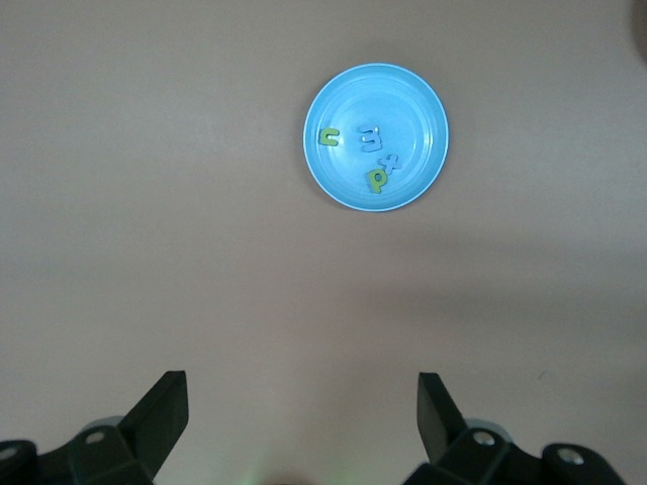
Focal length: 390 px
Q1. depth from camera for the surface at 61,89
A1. Approx. 56.5cm.

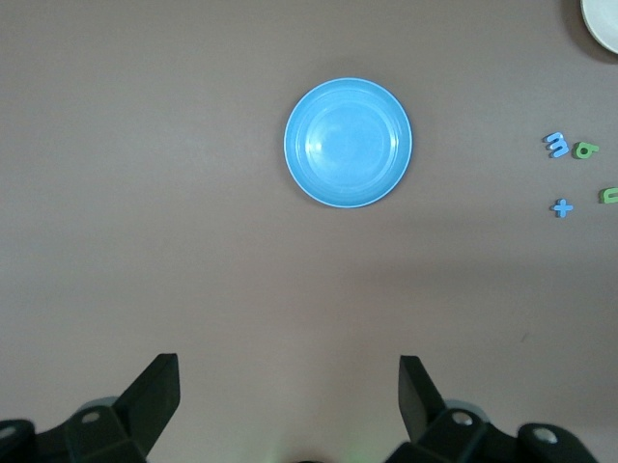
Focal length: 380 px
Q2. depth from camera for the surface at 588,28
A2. Approx. 56.4cm.

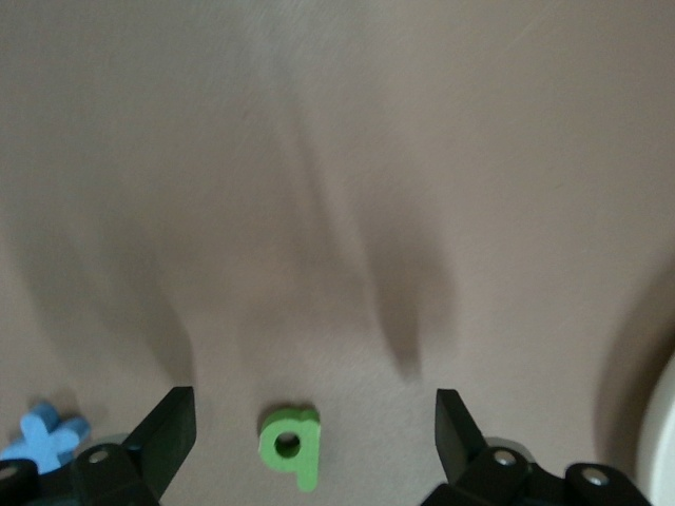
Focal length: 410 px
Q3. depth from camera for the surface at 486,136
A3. Approx. 15.2cm.

